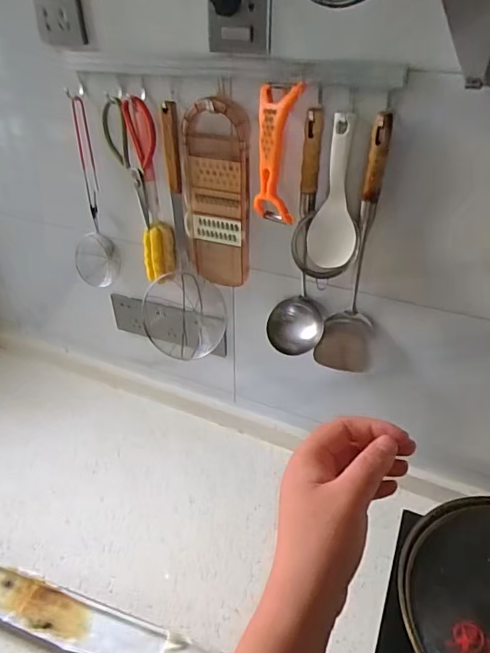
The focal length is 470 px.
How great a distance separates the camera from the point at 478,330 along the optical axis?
819 millimetres

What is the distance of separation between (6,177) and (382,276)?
1313mm

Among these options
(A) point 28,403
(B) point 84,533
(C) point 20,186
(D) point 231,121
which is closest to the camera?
(D) point 231,121

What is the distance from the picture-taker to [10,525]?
81.1 centimetres

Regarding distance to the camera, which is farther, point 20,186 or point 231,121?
point 20,186

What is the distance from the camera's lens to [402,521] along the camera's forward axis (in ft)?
2.717

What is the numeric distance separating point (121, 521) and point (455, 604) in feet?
1.758

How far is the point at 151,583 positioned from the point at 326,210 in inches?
24.94

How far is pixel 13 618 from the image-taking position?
67.5 centimetres

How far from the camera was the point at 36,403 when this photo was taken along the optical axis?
1062 mm

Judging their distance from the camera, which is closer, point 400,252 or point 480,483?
point 400,252

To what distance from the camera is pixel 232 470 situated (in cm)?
90.2

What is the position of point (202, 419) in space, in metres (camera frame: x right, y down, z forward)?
(-0.092, 0.205, 1.022)

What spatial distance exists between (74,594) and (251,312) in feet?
1.843

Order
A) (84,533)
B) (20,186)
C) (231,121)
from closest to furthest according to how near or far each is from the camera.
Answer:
(231,121)
(84,533)
(20,186)

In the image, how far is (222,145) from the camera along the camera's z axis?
0.659 m

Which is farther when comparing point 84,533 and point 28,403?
point 28,403

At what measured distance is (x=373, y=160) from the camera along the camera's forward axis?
58.5cm

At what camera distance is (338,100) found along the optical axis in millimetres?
584

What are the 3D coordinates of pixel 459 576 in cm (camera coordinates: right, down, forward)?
(27.9, 32.6, 60.7)

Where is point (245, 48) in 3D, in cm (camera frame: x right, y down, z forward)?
(0.0, -35.3, 59.1)

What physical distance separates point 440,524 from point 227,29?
704 mm

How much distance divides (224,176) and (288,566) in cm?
54.9
